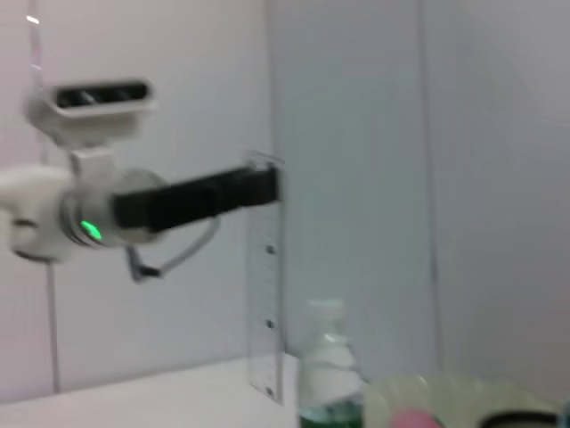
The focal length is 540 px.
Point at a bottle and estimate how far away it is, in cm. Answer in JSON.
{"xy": [331, 382], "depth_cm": 46.2}
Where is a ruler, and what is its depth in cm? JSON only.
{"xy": [258, 365], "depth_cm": 94.6}
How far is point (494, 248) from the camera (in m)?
0.625
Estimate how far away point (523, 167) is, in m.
0.588
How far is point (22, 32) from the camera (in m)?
0.811
